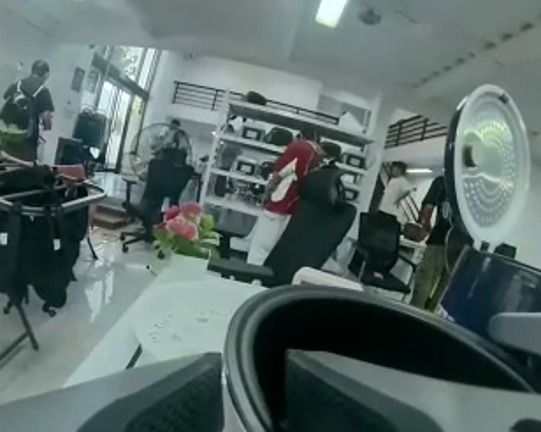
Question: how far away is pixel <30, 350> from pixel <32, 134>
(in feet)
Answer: 6.6

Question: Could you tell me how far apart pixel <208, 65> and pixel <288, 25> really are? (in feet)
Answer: 6.4

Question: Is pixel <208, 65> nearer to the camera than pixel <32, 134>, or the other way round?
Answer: pixel <32, 134>

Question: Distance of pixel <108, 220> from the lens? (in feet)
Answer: 9.8

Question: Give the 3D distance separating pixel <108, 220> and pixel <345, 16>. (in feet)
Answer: 11.7

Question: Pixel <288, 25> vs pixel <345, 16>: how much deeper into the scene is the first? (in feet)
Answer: 1.2

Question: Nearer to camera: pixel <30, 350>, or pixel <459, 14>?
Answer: pixel <30, 350>

